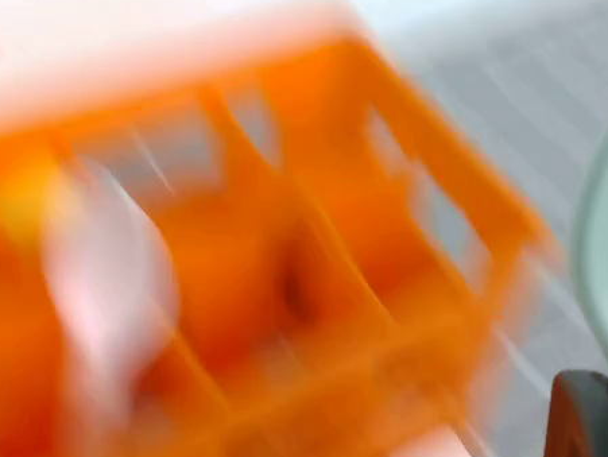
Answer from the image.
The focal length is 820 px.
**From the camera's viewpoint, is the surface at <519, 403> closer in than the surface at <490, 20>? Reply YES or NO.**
YES

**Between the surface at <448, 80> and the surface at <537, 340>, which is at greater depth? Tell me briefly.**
Looks like the surface at <448, 80>.

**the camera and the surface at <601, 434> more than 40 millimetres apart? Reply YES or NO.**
YES

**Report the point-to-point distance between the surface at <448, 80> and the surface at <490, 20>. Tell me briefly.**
approx 114 millimetres

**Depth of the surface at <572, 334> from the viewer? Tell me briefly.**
The camera is 512 millimetres from the surface at <572, 334>.

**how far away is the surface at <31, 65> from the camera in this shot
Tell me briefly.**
The surface at <31, 65> sits about 528 millimetres away.

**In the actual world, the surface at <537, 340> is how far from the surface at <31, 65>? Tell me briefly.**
About 361 millimetres apart.

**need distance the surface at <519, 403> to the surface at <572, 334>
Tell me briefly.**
Close to 74 millimetres.

